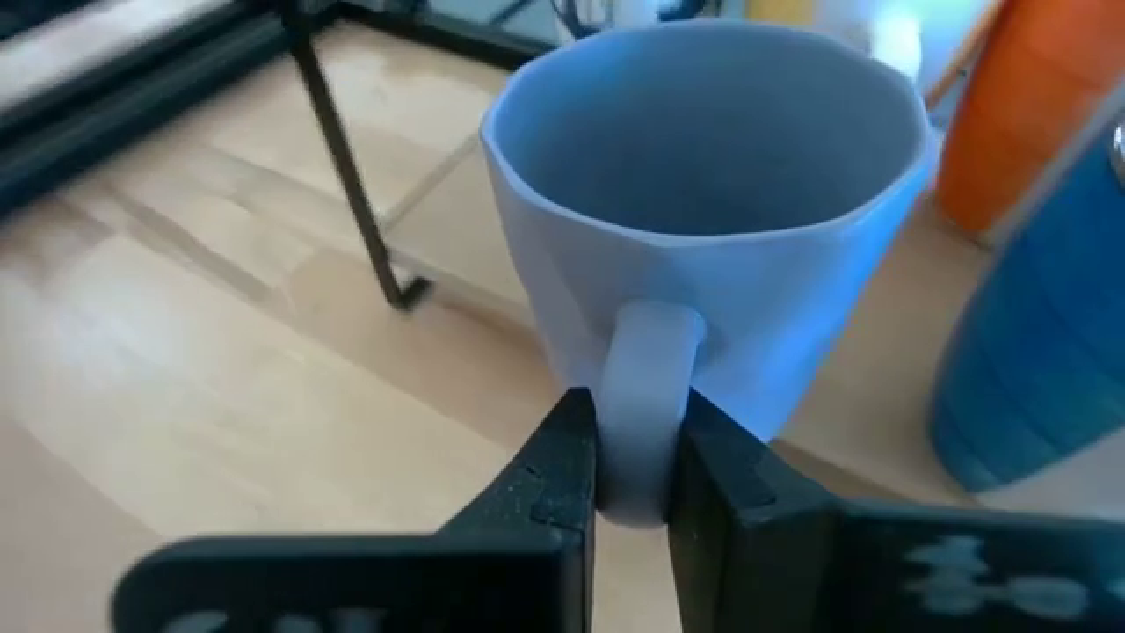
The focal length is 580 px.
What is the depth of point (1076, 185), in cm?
12.3
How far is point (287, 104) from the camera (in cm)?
37.8
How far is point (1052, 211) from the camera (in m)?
0.128
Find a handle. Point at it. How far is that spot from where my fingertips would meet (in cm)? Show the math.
Where the fingertips would meet: pixel (617, 415), depth ≈ 10.9 cm
Handle: pixel (658, 334), depth ≈ 9.6 cm
Ahead = object depth - fingertip depth = 9.6 - 10.9 = -1.3 cm
Right of the fingertips ≈ 0.6 cm
Down from the fingertips ≈ -1.6 cm
Total distance = √(ahead² + right² + down²) = √((-1.3)² + 0.6² + (-1.6)²) = 2.1 cm
